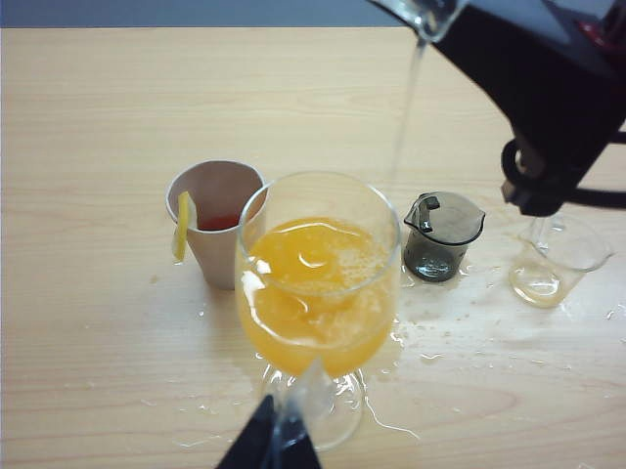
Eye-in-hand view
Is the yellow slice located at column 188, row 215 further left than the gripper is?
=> yes
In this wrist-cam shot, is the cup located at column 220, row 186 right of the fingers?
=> no
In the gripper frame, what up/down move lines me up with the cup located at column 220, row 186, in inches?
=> 2.4 down
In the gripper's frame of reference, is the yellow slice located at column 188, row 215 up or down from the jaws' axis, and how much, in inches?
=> 2.2 down
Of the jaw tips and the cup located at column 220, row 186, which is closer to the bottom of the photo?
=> the jaw tips
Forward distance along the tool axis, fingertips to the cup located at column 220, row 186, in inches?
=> 10.8
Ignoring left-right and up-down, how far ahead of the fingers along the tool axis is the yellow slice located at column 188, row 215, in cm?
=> 20.7
